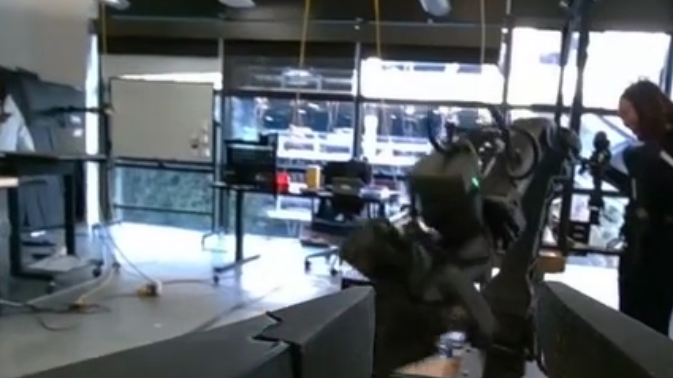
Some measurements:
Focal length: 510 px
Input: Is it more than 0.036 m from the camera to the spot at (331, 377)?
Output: yes
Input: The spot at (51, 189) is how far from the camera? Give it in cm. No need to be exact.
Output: 425 cm, roughly.
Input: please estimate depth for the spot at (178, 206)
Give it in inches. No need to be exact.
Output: 199 in, roughly.
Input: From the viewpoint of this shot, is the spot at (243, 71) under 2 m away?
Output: no
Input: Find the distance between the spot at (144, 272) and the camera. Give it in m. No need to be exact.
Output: Looks like 4.24 m.
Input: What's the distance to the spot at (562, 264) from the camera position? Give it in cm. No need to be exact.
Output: Somewhere near 179 cm.
